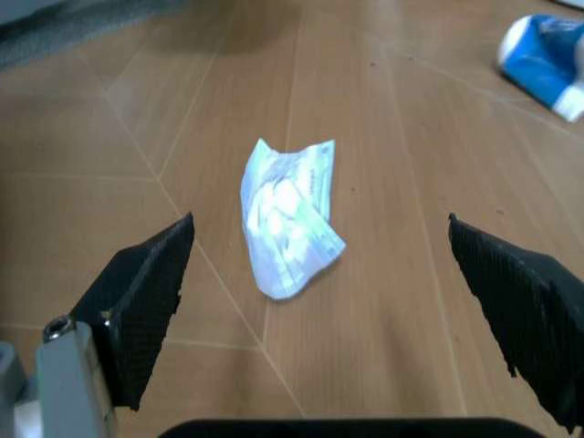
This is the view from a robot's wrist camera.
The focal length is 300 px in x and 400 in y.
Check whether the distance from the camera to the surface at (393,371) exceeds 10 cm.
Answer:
Yes.
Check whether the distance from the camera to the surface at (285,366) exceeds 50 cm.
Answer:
No.
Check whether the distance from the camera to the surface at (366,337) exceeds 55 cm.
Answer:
No.
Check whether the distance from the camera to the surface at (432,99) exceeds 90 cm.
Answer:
No.
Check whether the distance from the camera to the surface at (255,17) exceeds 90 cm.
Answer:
No.
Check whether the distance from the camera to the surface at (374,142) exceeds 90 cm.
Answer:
No.
